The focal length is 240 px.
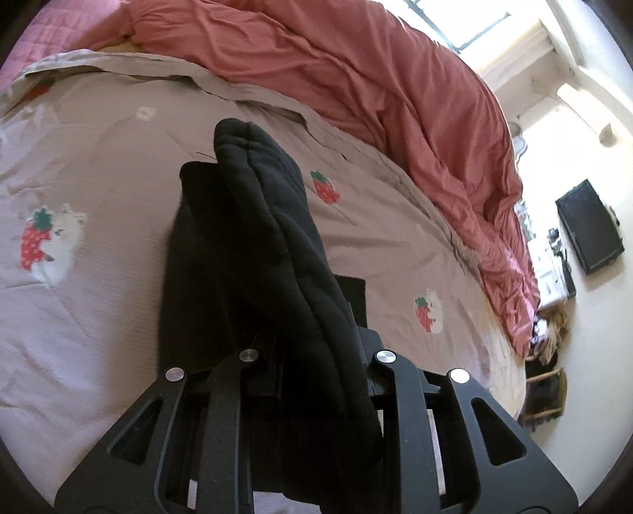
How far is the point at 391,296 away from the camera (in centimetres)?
37.5

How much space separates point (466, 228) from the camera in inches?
23.31

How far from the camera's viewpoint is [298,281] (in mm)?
86

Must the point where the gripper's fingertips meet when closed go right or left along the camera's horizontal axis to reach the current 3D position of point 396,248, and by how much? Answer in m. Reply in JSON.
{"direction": "right", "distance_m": 0.148}

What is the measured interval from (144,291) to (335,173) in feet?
1.183

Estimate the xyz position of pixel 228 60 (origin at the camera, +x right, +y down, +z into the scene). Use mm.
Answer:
(-157, -343, 314)

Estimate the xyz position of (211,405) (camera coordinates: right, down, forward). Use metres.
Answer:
(-0.029, 0.043, 0.054)

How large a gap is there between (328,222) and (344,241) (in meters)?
0.037

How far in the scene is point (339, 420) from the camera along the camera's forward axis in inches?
2.46

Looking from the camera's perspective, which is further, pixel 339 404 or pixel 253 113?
pixel 253 113

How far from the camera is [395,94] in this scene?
1.427 feet

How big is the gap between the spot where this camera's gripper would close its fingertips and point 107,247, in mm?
213

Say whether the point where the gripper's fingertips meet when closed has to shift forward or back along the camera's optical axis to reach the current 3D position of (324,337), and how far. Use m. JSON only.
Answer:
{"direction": "back", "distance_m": 0.053}

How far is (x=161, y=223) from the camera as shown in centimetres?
21.7

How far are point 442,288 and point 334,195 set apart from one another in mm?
316

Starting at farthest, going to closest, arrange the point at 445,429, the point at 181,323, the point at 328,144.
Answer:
the point at 328,144 > the point at 181,323 > the point at 445,429

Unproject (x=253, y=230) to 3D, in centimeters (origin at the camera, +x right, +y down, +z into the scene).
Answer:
(-2.3, -0.8, 8.8)

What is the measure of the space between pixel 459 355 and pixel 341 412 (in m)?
0.500

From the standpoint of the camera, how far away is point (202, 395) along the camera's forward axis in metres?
0.062

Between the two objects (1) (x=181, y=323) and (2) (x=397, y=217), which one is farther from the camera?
(2) (x=397, y=217)

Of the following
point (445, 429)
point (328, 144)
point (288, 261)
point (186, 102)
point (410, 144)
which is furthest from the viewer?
point (410, 144)

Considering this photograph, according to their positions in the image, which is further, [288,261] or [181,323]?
[181,323]

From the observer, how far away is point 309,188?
36.0 cm

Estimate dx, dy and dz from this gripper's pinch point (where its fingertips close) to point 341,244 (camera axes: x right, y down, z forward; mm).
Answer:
(36, -46, 227)

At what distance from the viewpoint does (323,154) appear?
16.94 inches

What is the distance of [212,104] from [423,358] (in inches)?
21.77

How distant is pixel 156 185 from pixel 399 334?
0.392 metres
